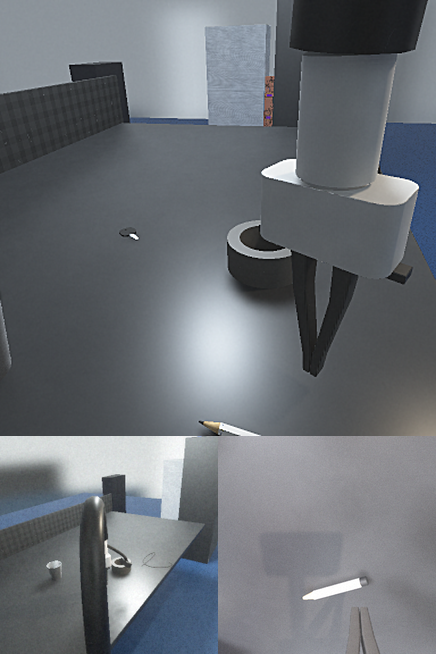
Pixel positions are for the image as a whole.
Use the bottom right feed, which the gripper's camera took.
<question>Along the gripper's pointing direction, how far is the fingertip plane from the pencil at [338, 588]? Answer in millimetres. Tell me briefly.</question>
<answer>55 mm from the fingertips.</answer>
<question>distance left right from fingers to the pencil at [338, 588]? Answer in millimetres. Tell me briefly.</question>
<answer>19 mm to the left, roughly.</answer>
